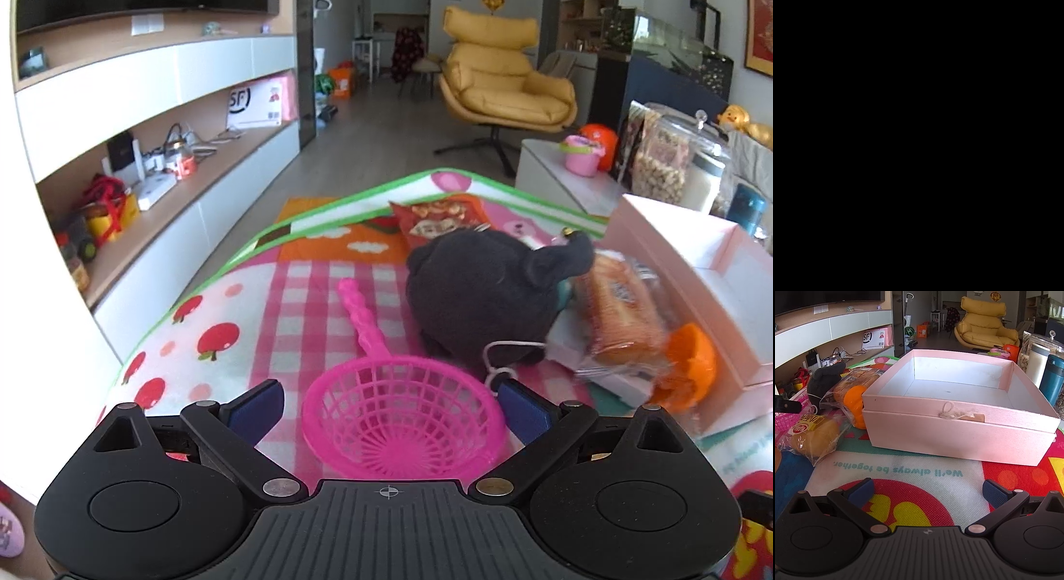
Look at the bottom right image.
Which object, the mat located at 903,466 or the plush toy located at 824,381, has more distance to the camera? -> The plush toy.
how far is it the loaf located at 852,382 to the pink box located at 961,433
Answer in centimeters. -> 16.5 centimeters.
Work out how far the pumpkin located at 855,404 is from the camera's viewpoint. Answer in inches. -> 6.9 inches.
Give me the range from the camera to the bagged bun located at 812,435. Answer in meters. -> 0.154 meters.
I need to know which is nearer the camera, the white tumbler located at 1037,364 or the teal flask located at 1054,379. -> The teal flask.
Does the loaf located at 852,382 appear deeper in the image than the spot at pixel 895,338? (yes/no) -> No.
